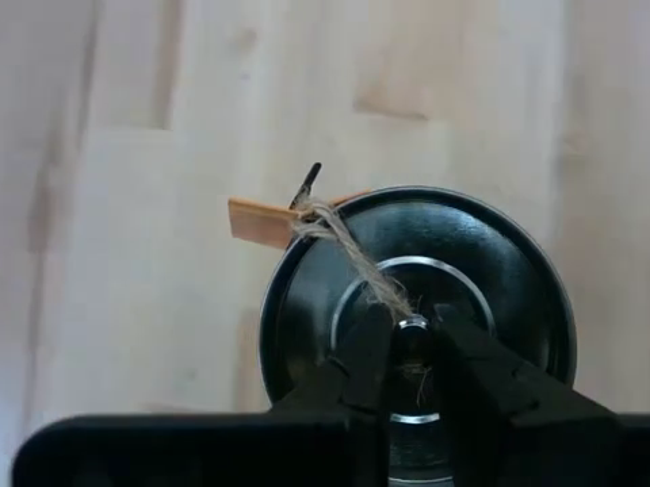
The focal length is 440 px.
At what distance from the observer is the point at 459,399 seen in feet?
0.249

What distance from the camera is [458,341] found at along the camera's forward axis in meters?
0.081

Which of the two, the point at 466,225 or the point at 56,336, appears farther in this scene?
the point at 56,336

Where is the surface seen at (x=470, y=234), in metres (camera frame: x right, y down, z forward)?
(0.039, -0.002, 0.115)

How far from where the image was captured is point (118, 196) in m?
0.220

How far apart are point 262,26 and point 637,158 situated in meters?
0.181

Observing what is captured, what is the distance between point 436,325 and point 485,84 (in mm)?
142

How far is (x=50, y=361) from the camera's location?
0.222m

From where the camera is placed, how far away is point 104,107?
0.224 m

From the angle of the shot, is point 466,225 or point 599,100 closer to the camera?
point 466,225

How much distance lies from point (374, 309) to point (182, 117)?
0.158 meters

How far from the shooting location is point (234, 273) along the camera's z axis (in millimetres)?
208

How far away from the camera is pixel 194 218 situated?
213mm

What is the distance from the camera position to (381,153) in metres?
0.198

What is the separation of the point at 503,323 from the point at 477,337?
35 millimetres

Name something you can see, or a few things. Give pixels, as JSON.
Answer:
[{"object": "orange tag", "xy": [260, 221]}, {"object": "twine", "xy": [358, 264]}]

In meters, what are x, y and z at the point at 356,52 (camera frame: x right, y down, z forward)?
(0.015, -0.089, 0.203)
